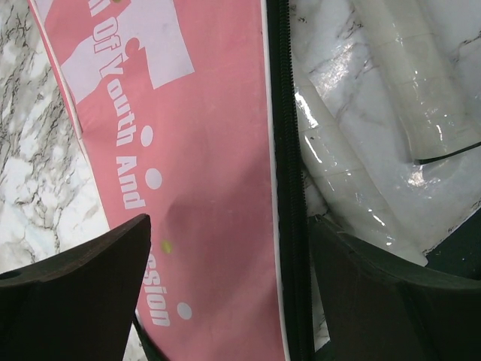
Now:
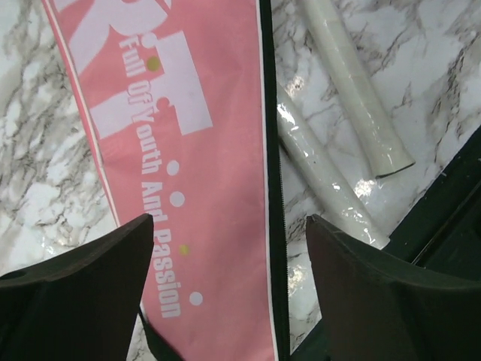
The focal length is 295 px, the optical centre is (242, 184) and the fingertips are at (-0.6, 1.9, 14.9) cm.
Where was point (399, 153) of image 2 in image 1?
[458, 123]
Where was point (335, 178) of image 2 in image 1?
[347, 163]
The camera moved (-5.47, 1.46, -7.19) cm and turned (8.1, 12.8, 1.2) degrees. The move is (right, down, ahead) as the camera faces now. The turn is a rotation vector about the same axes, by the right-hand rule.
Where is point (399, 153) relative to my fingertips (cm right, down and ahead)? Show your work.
In image 1: (458, 123)
Lens distortion: small
Corrected for the turn = (458, 123) rotated by (-8.1, -12.8, -1.2) degrees = (366, 167)
Parallax in x = 366 - 399 = -33 px
Pixels from centre = 366 - 242 = 124 px
Depth = (focal length * move right - pixels from centre * move ahead) / parallax = (295 * (-5.47) - 124 * (-7.19)) / (-33) = (-1613.65 - (-891.56)) / (-33) = -722.09 / (-33) = 21.9 cm
Right of the camera = (x - centre x) * depth / focal length = (399 - 242) * 21.9 / 295 = 11.7 cm
Down from the camera = (y - centre y) * depth / focal length = (153 - 184) * 21.9 / 295 = -2.3 cm
Offset = (right, down, depth) - fingertips = (11.7, -2.3, 21.9) - (-0.6, 1.9, 14.9) = (12.3, -4.2, 7.0) cm
Would closing now pinch that exact spot? no
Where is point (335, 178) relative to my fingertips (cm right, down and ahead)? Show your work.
In image 1: (347, 163)
Lens distortion: small
Corrected for the turn = (347, 163) rotated by (-8.1, -12.8, -1.2) degrees = (277, 204)
Parallax in x = 277 - 335 = -58 px
Pixels from centre = 277 - 242 = 35 px
Depth = (focal length * move right - pixels from centre * move ahead) / parallax = (295 * (-5.47) - 35 * (-7.19)) / (-58) = (-1613.65 - (-251.65)) / (-58) = -1362 / (-58) = 23.5 cm
Right of the camera = (x - centre x) * depth / focal length = (335 - 242) * 23.5 / 295 = 7.4 cm
Down from the camera = (y - centre y) * depth / focal length = (178 - 184) * 23.5 / 295 = -0.5 cm
Offset = (right, down, depth) - fingertips = (7.4, -0.5, 23.5) - (-0.6, 1.9, 14.9) = (8.0, -2.4, 8.6) cm
Would closing now pinch that exact spot? no
